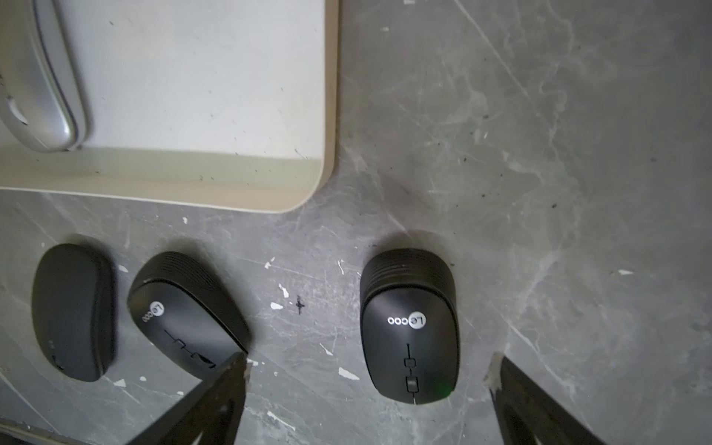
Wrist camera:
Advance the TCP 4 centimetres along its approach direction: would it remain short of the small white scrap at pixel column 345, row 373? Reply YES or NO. YES
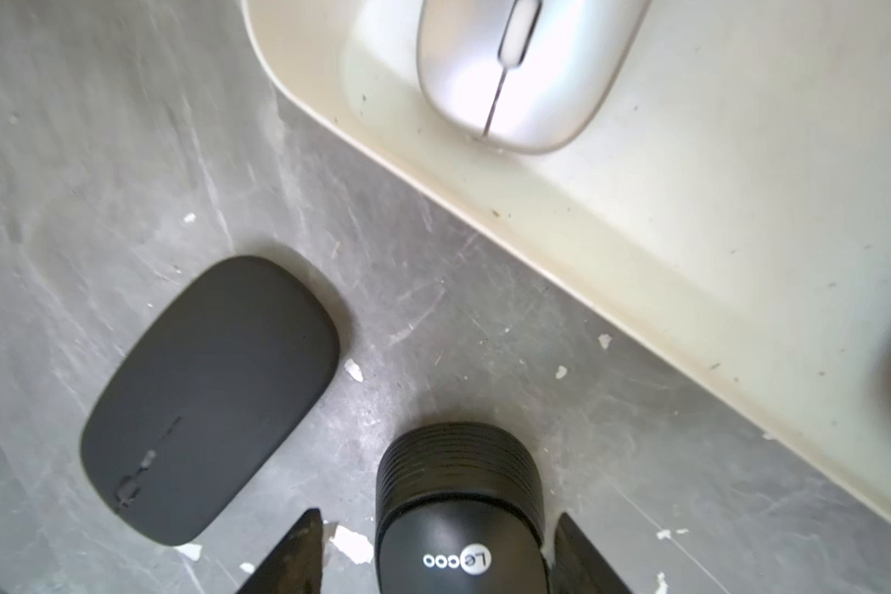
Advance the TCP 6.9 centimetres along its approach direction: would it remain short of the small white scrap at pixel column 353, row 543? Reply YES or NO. NO
